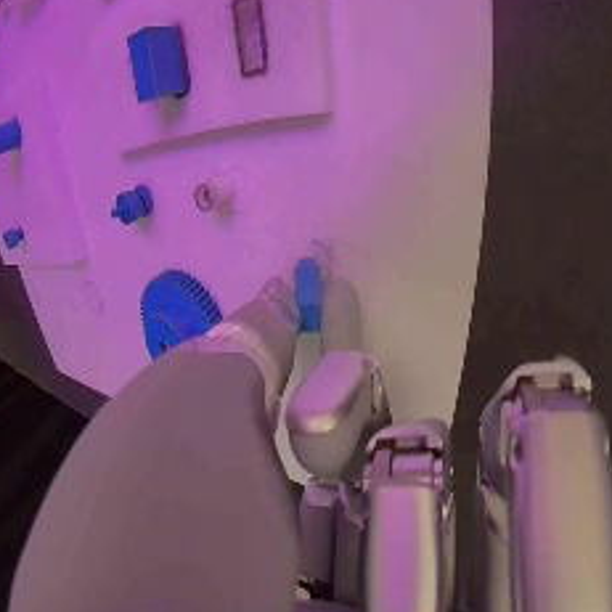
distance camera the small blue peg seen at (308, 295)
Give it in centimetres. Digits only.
14.2
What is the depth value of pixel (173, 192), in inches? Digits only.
6.9
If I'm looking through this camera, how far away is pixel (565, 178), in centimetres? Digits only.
10.6
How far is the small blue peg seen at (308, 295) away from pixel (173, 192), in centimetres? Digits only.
8.7
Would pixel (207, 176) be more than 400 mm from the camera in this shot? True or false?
false
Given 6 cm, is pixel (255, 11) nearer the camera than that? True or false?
false
